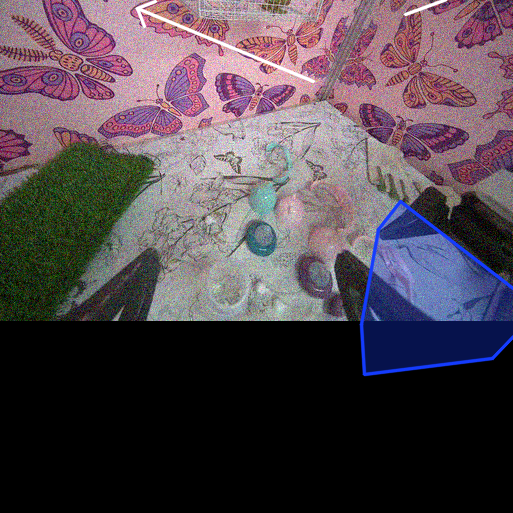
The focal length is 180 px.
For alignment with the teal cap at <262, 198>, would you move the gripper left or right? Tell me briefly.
Right.
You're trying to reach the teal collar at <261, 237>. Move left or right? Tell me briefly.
Right, that's it.
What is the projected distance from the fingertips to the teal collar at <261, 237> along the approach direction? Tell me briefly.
The teal collar at <261, 237>: 7.7 inches.
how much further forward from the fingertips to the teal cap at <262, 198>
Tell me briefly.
Still 10.5 inches.
